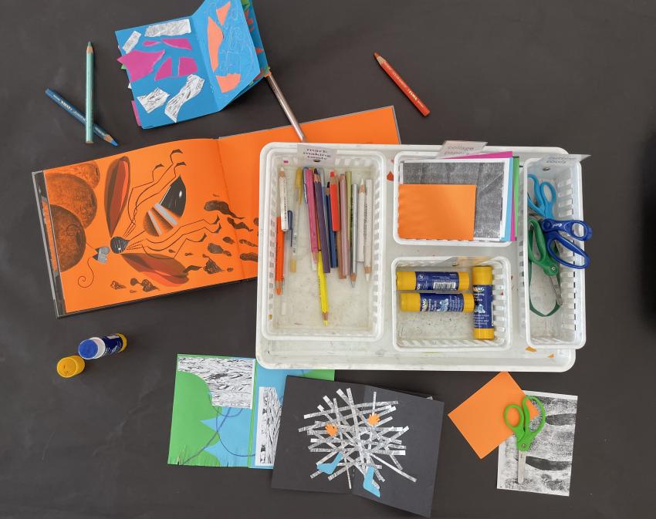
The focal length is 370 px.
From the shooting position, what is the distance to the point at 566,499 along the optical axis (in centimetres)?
77

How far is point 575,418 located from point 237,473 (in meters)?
0.72

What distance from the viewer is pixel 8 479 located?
77 cm

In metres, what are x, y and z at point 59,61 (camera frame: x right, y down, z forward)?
(-0.59, -0.44, 0.81)

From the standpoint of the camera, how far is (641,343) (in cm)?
80

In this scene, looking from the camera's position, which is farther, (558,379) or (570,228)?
(558,379)

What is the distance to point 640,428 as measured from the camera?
0.79 meters

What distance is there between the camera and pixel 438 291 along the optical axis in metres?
0.75

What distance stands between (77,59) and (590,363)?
130cm

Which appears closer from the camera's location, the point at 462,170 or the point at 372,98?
the point at 462,170

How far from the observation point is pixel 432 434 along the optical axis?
0.77 m

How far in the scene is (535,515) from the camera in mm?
774

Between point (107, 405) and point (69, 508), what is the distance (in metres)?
0.22

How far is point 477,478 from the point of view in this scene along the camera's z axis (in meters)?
0.78

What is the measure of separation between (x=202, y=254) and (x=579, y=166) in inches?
29.2

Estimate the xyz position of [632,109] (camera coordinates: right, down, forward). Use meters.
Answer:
(0.68, -0.33, 0.82)

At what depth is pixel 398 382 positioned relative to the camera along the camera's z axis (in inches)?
30.8

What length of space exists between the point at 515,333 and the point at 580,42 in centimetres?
67

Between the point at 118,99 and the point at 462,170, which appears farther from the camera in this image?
the point at 118,99

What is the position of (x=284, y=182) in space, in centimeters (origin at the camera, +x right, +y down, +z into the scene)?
(-9, -16, 75)

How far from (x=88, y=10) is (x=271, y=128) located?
0.49 m
